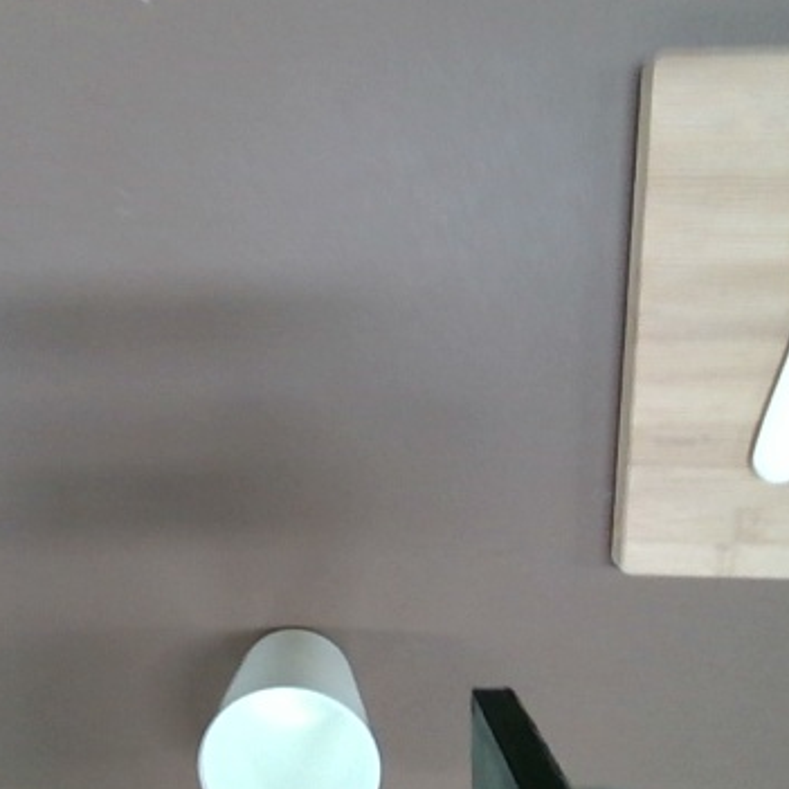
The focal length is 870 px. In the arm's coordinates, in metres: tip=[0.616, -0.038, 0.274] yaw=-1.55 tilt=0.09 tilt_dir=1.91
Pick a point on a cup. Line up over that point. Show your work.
Cup: pixel (324, 776)
Going straight down, the gripper lands at: (290, 432)
Error right in the picture: about 0.017 m
Error up in the picture: about -0.148 m
Picture right, in the arm's axes = (cos(yaw), sin(yaw)) = (cos(-1.55), sin(-1.55)) = (0.021, -1.000)
Picture up, in the arm's axes = (-sin(yaw), cos(yaw)) = (1.000, 0.021)
Move = error right * picture right + error up * picture up = 0.017 * (0.021, -1.000) + (-0.148) * (1.000, 0.021) = (-0.148, -0.020) m
Target = tip + move = (0.616, -0.038) + (-0.148, -0.020) = (0.468, -0.058) m
Distance to move = sqrt((-0.148)^2 + (-0.020)^2) = 0.149 m
Lined up before the move (within 0.02 m)? 0.149 >= 0.02, so no
